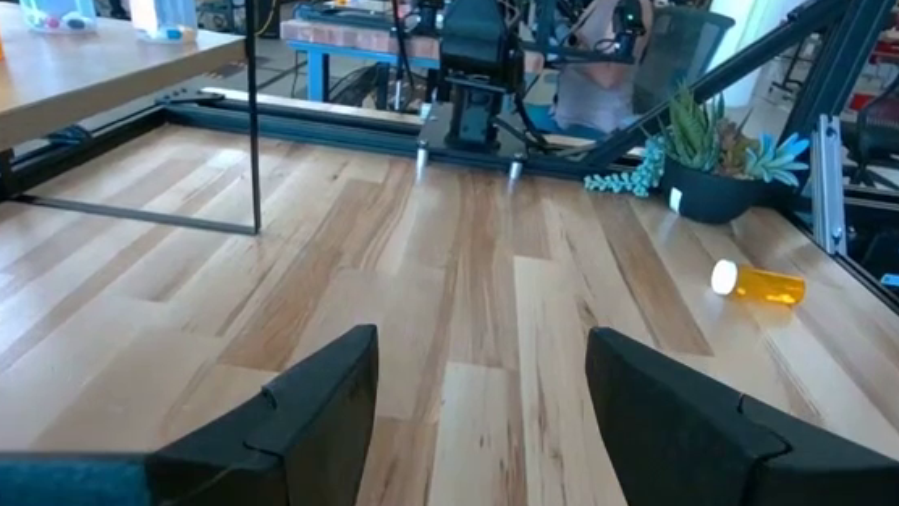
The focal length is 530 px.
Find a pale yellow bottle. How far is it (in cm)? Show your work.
Location: (738, 280)
Endpoints: (711, 275), (804, 289)
Apparent span = sqrt((804 - 711)**2 + (289 - 275)**2) = 94 px
Physical span ~ 7.2 cm
Distance = focal length * physical span / apparent span = 530 * 7.2 / 94 = 40.6 cm
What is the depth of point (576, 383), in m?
0.308
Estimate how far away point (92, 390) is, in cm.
26.1
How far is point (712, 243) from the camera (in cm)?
50.6
